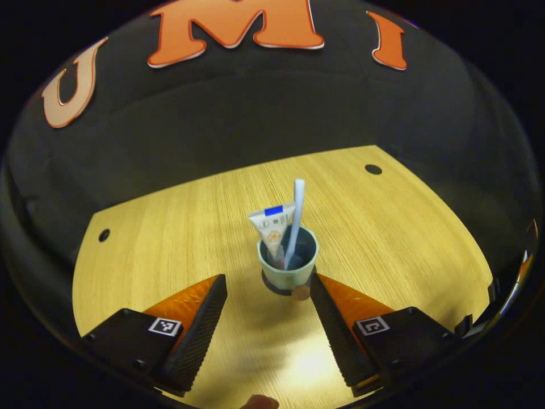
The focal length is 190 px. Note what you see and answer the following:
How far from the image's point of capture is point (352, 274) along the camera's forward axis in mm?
259

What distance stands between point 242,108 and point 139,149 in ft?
0.939

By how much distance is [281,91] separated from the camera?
13.53 inches

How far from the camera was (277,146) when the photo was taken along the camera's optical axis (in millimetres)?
455

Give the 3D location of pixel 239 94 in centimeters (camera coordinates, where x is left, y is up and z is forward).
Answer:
(7.1, 27.8, 33.1)

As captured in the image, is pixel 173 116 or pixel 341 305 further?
pixel 173 116

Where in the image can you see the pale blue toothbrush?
[295,218]

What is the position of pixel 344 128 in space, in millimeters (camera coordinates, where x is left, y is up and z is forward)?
(-207, 247, 447)

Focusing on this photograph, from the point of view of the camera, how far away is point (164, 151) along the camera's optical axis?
1.262 feet

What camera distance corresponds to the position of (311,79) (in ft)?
1.073

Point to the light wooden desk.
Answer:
(405, 238)

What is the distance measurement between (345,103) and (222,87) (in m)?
0.314

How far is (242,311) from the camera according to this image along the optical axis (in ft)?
0.754

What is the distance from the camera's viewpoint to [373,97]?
1.226 feet

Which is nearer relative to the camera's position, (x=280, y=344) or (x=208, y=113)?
(x=280, y=344)

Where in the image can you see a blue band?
(274, 211)

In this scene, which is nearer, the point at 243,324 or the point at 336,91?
the point at 243,324

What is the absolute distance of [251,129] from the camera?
406mm

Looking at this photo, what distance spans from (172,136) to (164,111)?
77 millimetres

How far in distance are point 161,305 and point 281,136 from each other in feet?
1.498

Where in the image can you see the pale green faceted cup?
(288, 266)
